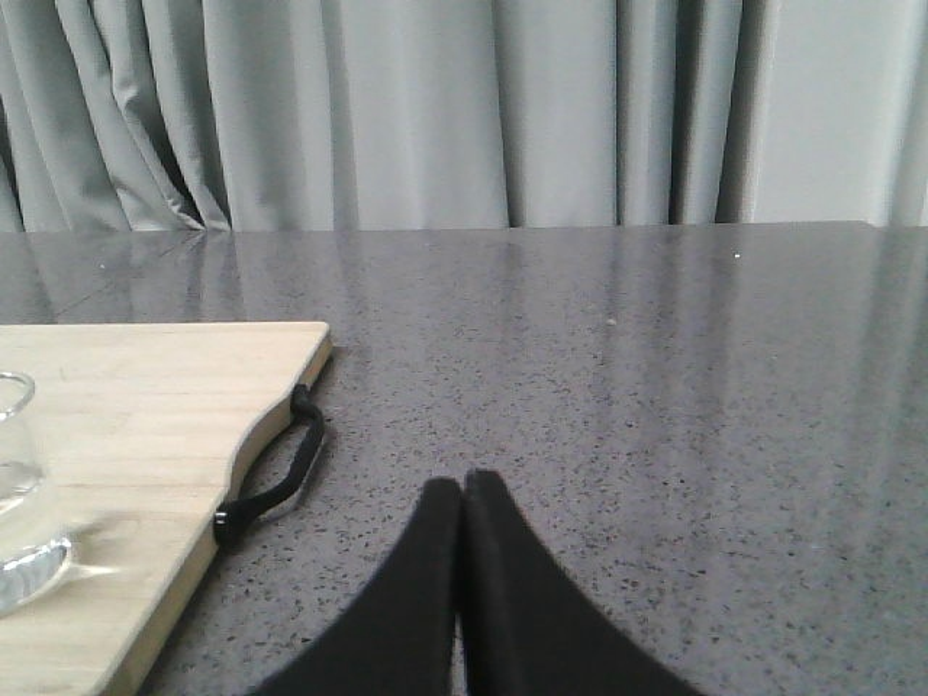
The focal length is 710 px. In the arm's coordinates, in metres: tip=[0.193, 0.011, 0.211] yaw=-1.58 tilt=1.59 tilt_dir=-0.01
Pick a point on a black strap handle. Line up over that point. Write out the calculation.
Black strap handle: pixel (276, 479)
Spot straight below the gripper: below the picture
Error right in the picture ≈ -0.089 m
Error up in the picture ≈ 0.171 m
Picture right, in the arm's axes = (cos(yaw), sin(yaw)) = (cos(-1.58), sin(-1.58)) = (-0.009, -1.000)
Picture up, in the arm's axes = (-sin(yaw), cos(yaw)) = (1.000, -0.009)
Move = error right × picture right + error up × picture up = -0.089 × (-0.009, -1.000) + 0.171 × (1.000, -0.009) = (0.172, 0.087) m
New position = tip + move = (0.193, 0.011) + (0.172, 0.087) = (0.365, 0.098) m
Distance to move = √(0.172² + 0.087²) = 0.193 m
Lined up before moving (within 0.02 m)? 0.193 ≥ 0.02, so no
